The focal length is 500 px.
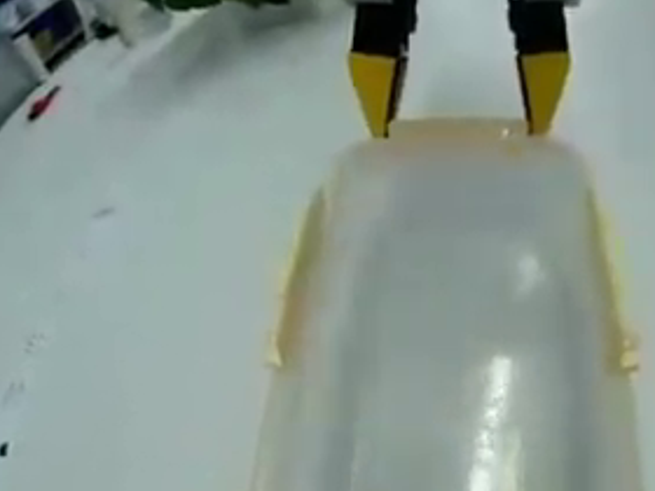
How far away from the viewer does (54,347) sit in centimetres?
30.8

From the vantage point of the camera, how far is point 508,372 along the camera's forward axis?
0.195 metres

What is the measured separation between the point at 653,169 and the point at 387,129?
0.178m

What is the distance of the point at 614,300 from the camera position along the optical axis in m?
0.205

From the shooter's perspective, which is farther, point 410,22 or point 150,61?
point 150,61

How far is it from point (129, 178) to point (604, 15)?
0.489m

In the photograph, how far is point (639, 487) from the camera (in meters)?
0.147

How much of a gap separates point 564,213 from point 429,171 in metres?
0.085

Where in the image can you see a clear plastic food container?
(452, 361)

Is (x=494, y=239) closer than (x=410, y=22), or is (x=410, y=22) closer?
(x=410, y=22)

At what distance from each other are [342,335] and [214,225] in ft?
0.464

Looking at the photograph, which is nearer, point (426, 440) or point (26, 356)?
point (426, 440)

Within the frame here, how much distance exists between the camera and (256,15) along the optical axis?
25.28 inches

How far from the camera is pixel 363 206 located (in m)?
0.283

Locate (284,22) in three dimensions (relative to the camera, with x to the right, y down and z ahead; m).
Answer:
(-0.066, -0.282, 0.584)

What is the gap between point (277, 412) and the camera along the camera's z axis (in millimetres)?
217

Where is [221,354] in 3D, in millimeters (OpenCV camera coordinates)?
(-57, 55, 255)

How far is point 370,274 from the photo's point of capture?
25.2cm

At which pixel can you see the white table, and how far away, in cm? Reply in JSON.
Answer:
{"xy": [78, 396], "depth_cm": 27.0}
